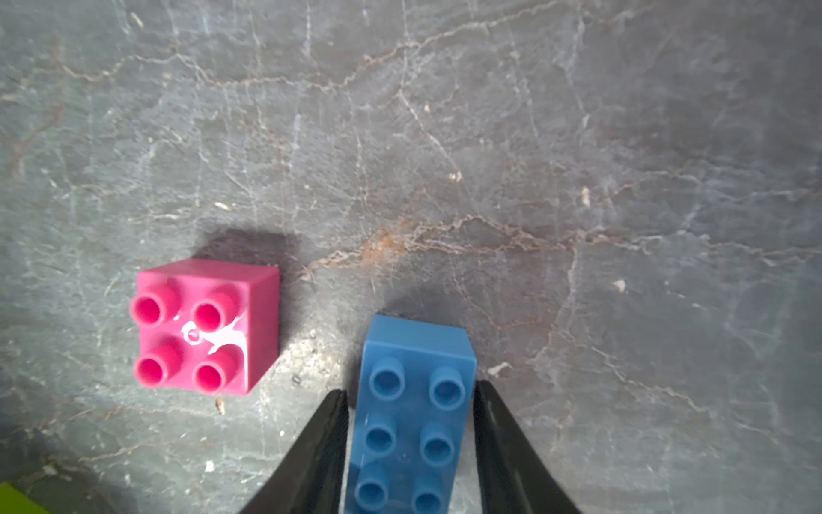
Q: Give the sideways, vertical and forward/back distances from the fingertips to the blue brick at pixel [418, 372]. Answer in a sentence.
A: The blue brick at pixel [418, 372] is 0 in to the right, 1 in up and 0 in back.
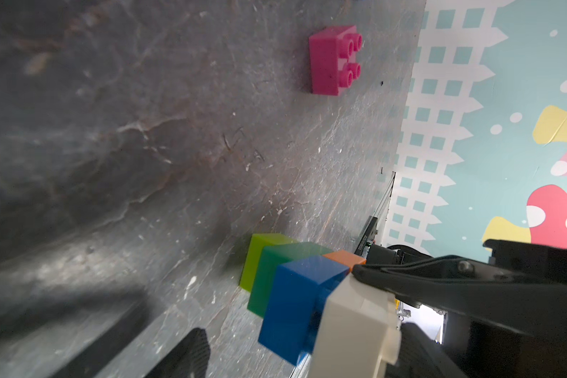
Q: Give the sideways, vertical and forward/back distances from the fingertips to the lime green square brick at pixel [262, 239]. Answer in a sentence.
A: The lime green square brick at pixel [262, 239] is 1 in to the left, 0 in up and 2 in forward.
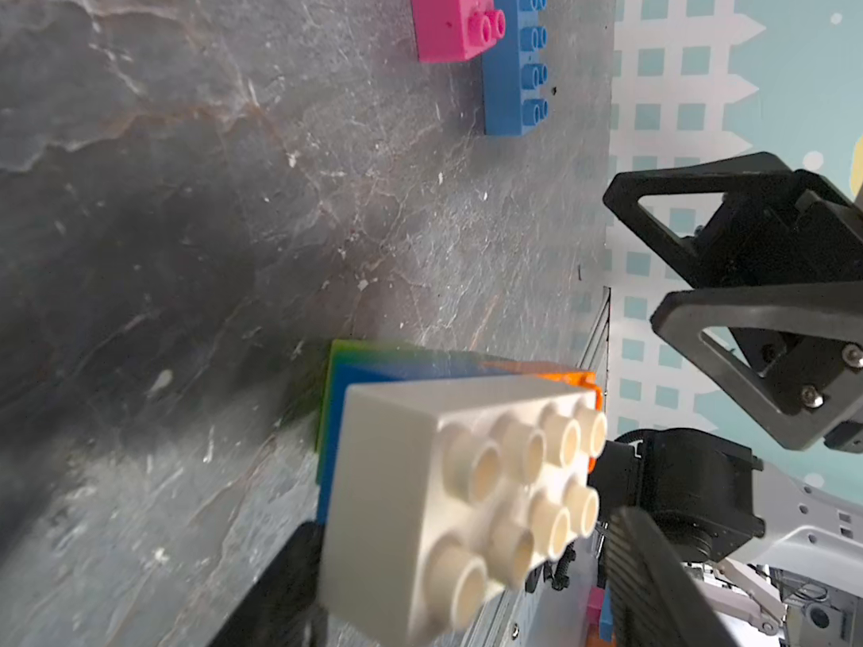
Q: Give the sideways, vertical and forward/back distances from the fingertips to the pink square lego brick at pixel [460, 25]. Answer in a sentence.
A: The pink square lego brick at pixel [460, 25] is 0 in to the left, 3 in up and 5 in forward.
